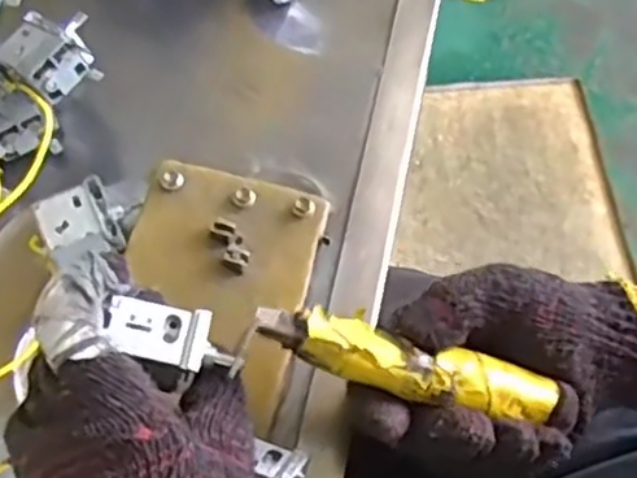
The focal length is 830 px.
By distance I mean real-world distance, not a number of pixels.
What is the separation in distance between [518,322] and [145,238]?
0.20 meters

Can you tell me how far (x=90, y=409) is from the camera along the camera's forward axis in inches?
11.50

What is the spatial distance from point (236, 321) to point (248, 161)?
98mm

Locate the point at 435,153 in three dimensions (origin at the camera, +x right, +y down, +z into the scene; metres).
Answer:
(0.190, -0.139, 1.354)

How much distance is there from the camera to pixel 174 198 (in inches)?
17.49

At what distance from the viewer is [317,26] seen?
0.54 m

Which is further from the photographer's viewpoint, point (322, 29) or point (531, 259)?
point (531, 259)

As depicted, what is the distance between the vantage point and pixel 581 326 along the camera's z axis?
14.53 inches

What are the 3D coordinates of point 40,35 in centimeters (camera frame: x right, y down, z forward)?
(-14.9, -10.9, 44.6)

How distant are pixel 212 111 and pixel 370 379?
0.686 ft

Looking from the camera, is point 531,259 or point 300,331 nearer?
point 300,331

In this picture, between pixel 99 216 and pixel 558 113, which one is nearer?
pixel 99 216

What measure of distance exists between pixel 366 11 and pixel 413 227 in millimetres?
778

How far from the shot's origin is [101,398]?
293 mm

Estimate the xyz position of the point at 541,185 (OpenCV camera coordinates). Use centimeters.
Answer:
(35.8, -8.6, 133.3)

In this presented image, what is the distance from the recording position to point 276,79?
50.2cm

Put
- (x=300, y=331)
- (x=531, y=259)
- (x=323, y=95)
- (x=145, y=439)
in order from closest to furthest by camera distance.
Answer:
1. (x=145, y=439)
2. (x=300, y=331)
3. (x=323, y=95)
4. (x=531, y=259)

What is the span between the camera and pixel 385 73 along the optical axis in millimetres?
508

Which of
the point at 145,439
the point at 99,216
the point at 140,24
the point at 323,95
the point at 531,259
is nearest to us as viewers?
the point at 145,439

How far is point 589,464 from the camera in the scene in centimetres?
45.6

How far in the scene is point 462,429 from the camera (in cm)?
34.2

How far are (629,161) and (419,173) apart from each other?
34.0 centimetres

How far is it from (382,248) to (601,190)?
3.217 ft
